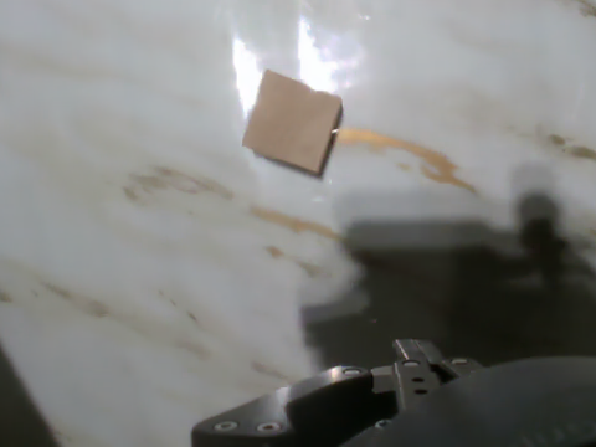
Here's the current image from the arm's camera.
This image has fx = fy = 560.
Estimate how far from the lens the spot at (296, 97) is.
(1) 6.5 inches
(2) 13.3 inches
(2)
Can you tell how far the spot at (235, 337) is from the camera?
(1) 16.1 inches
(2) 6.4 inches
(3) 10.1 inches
(1)
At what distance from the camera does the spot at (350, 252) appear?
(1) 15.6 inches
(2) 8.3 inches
(1)
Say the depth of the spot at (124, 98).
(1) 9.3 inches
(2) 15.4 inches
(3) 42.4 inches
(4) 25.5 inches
(2)
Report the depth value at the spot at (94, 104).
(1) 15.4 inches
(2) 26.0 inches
(1)
